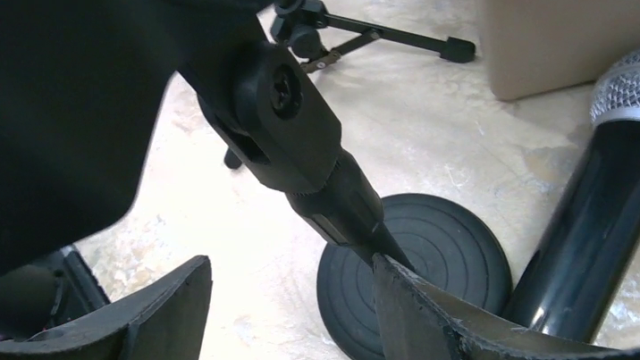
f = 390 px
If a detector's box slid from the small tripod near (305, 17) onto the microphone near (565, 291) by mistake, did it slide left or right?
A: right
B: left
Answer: A
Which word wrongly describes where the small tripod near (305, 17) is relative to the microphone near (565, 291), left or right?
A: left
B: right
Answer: B
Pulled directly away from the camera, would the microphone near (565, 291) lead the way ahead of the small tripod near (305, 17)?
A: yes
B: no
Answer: B
